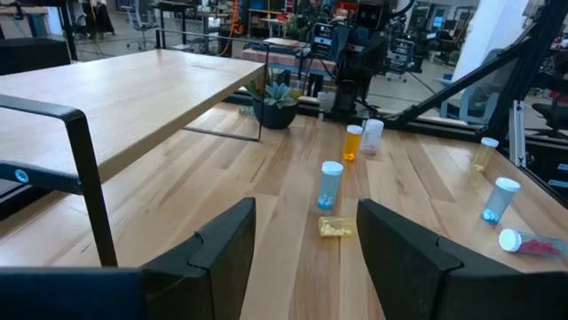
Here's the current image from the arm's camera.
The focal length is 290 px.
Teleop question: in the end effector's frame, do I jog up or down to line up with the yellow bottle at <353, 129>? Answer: down
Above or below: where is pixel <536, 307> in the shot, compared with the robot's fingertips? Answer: below
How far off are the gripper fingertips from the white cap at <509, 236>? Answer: 36.6 cm
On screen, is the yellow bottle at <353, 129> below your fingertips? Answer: no
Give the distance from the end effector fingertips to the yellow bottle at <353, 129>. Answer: 42.8 cm
